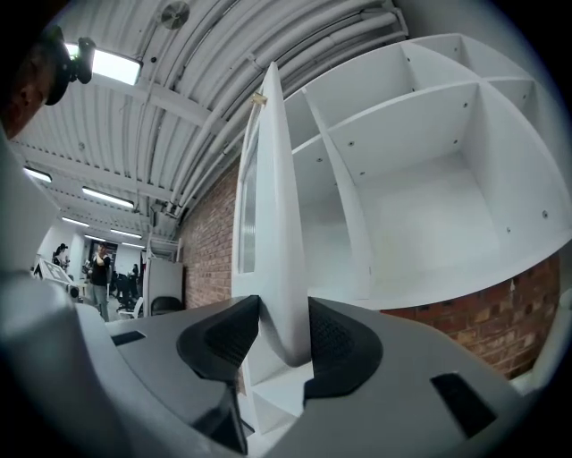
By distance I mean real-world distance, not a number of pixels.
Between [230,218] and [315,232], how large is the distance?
0.83m

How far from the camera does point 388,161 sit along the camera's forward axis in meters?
0.29

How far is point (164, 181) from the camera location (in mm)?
1886

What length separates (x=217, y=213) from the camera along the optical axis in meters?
1.28

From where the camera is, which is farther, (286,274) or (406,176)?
(406,176)

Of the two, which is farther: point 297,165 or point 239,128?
point 239,128

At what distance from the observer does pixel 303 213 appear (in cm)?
50.3

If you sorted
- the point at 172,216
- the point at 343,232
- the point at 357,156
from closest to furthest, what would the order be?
the point at 357,156 < the point at 343,232 < the point at 172,216

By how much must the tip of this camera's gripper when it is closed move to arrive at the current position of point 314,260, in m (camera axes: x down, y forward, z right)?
(0.052, 0.331, 0.102)

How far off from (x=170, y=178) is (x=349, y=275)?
2.87 metres

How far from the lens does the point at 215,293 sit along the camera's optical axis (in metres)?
1.00

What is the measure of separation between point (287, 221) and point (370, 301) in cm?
15.2

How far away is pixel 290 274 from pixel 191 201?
8.836 ft

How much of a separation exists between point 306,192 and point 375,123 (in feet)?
0.90

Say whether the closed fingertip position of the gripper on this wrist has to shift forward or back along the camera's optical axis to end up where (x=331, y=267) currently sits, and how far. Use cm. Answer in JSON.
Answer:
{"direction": "forward", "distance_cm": 29.1}

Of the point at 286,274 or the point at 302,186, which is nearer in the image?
the point at 286,274

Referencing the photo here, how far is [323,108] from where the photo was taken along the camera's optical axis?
40.1cm

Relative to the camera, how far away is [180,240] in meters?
2.17

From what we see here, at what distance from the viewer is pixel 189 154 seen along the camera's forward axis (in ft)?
3.76

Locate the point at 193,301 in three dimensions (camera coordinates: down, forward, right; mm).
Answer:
(899, 1365, -1141)

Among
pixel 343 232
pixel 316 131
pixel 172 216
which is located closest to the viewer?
pixel 343 232

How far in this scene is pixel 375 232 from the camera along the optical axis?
0.34m

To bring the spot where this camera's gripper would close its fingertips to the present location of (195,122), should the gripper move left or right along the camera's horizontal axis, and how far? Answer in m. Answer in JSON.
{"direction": "left", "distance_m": 0.888}

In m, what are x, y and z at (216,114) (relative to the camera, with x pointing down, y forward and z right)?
(-0.934, 0.824, -0.557)

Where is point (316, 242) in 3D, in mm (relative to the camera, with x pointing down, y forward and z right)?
(46, 447, 105)

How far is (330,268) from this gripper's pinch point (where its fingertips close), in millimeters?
334

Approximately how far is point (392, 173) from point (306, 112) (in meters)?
0.39
